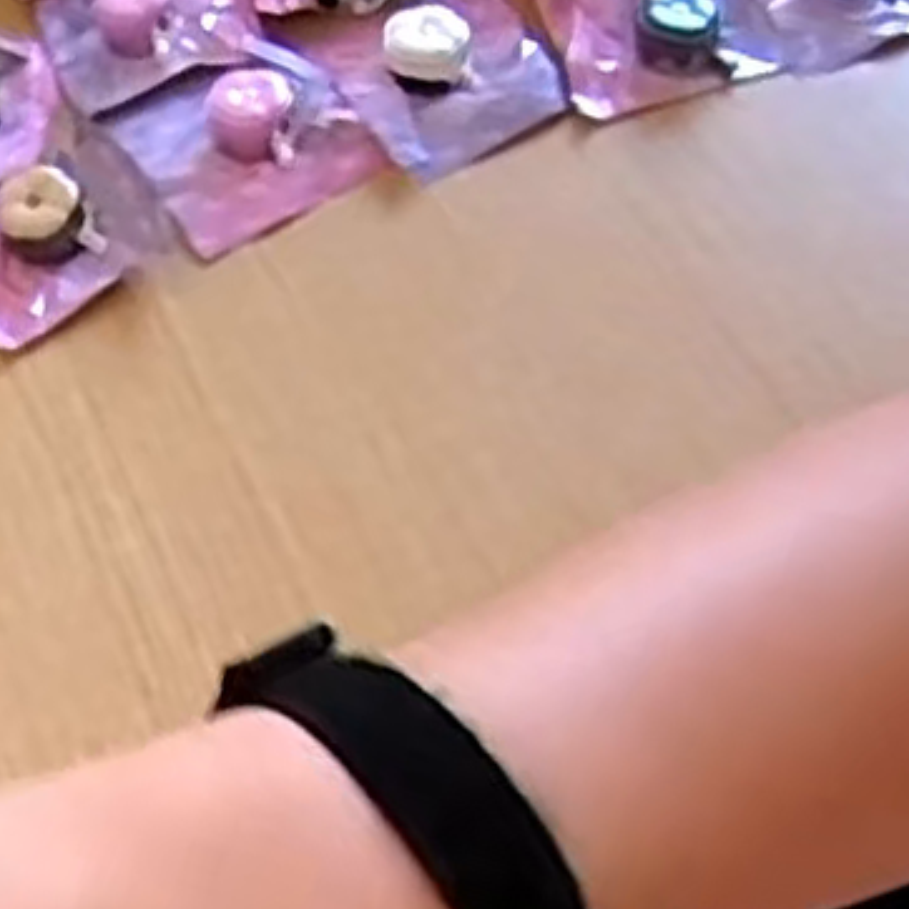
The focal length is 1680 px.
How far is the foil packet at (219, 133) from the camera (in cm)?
66.7
